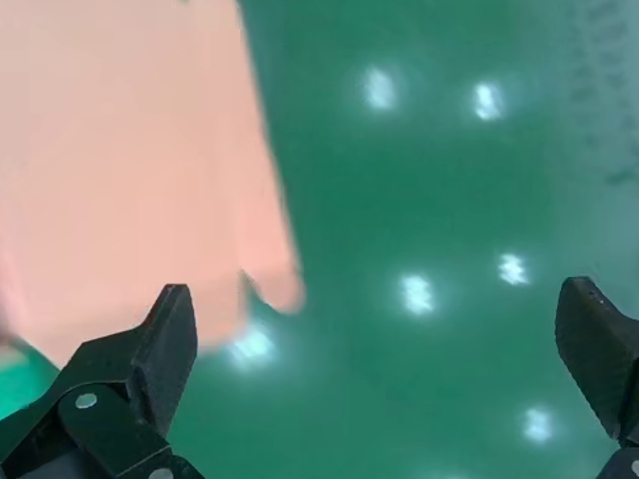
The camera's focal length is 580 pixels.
From the viewpoint of this photo, point (119, 161) is 421 mm away.
From the viewpoint of this photo, point (625, 466) is 78 mm away.
From the viewpoint of this photo, point (20, 367) is 400 mm away.
From the viewpoint of this photo, point (317, 459) is 523 mm away.
From the viewpoint of this photo, point (41, 264) is 379 mm away.
From the viewpoint of this photo, point (20, 457) is 91 mm away.
